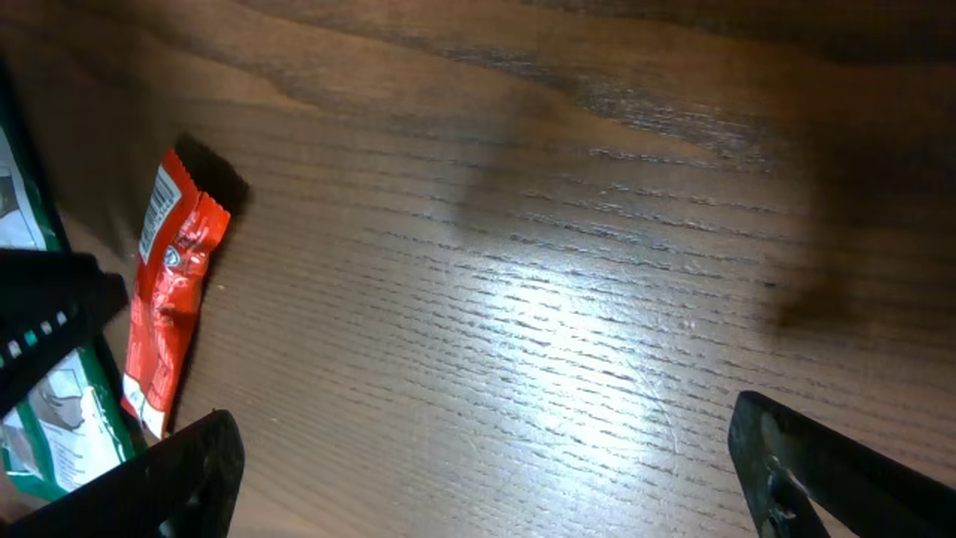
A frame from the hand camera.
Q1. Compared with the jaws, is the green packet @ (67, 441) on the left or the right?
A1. Pretty sure it's left.

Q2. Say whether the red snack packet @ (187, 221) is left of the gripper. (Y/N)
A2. Y

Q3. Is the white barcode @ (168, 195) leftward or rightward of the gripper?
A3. Left, I think.

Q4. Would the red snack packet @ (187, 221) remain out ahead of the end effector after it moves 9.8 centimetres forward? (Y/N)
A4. N

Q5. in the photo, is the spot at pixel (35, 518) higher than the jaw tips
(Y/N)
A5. N.

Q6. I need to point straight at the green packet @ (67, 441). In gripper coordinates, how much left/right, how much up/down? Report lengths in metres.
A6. It's 0.213 metres left and 0.117 metres down in the gripper's frame.

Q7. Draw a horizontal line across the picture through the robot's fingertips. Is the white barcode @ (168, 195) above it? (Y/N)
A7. Y.

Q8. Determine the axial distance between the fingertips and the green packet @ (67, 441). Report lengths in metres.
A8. Around 0.118 metres to go.

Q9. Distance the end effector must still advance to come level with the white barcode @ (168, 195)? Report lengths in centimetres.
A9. Approx. 8.5 centimetres.

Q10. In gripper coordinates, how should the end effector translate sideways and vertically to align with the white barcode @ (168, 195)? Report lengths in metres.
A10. Go 0.103 metres left and 0.026 metres up.

